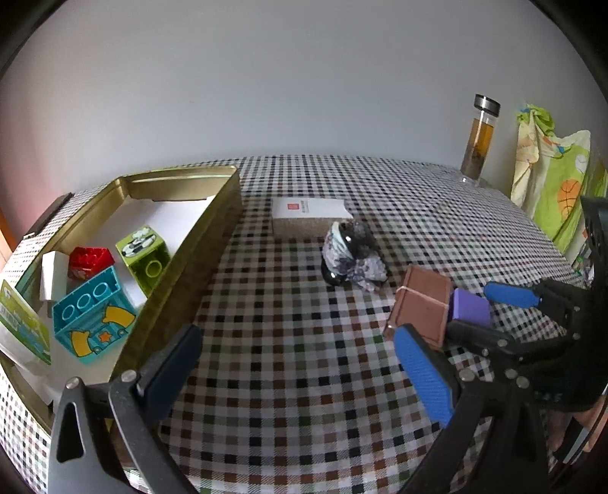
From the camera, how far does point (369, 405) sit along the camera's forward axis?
0.112 m

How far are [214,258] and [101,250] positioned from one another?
120 mm

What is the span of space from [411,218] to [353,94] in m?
0.276

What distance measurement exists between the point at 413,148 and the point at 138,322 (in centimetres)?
54.8

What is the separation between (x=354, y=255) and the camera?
0.162 metres

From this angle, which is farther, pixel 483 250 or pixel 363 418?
pixel 483 250

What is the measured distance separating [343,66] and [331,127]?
0.129 metres

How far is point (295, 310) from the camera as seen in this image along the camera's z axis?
16.3 centimetres

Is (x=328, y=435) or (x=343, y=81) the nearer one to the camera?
(x=328, y=435)

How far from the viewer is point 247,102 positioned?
0.341 m

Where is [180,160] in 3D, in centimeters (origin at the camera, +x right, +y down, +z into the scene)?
(-23.5, -19.8, 39.5)

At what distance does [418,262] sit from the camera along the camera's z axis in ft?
0.667

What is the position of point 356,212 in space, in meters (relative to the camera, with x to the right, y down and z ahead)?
(0.069, -0.055, 0.264)

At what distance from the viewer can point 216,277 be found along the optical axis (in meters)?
0.183

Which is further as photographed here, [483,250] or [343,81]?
[343,81]

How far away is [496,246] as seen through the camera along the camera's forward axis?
0.232 metres

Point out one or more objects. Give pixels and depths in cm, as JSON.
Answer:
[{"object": "gold metal tin", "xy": [198, 243], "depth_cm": 15.2}]

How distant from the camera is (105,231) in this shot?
8.50 inches
